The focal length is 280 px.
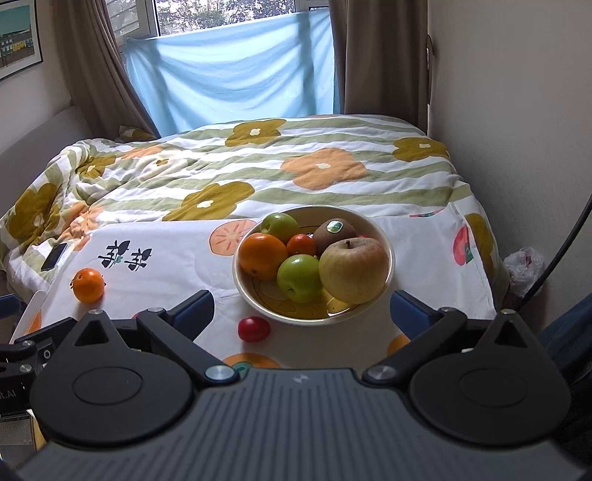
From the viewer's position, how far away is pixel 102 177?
1.04 metres

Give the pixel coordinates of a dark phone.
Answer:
(54, 256)

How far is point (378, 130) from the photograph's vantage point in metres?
1.13

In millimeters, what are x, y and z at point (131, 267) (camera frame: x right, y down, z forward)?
(-277, 63, 392)

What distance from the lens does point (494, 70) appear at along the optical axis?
26.04 inches

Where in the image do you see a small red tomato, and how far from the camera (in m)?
(254, 328), 0.279 m

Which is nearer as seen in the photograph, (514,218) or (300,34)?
(514,218)

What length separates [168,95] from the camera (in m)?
1.47

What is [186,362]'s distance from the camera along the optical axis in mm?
60

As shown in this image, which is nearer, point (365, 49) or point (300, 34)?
point (365, 49)

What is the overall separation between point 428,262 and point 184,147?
3.921 feet

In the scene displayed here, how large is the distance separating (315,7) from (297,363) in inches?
64.61

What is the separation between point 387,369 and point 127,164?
1369mm

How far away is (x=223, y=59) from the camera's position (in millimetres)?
1350

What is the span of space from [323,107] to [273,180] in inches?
35.91

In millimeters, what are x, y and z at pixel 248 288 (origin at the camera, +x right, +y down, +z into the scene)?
(-59, 70, 314)

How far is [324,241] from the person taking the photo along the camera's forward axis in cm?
35.0

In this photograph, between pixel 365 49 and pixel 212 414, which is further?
pixel 365 49

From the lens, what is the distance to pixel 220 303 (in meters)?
0.33
